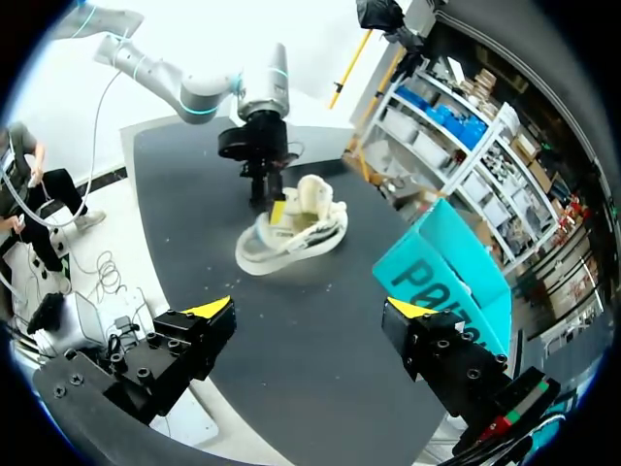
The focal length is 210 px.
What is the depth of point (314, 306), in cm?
34.9
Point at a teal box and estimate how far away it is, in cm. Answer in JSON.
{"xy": [441, 259], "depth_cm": 31.5}
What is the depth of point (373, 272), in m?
0.445
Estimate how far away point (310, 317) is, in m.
0.332
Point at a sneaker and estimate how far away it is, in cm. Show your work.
Pixel: (309, 220)
Edge pixels: (253, 274), (332, 195)
Size in the image = √((332 − 253)² + (274 − 195)²) = 112 px
Physical size ≈ 20.1 cm
Depth = focal length × physical size ÷ size in the image = 210 × 20.1 ÷ 112 = 37.7 cm
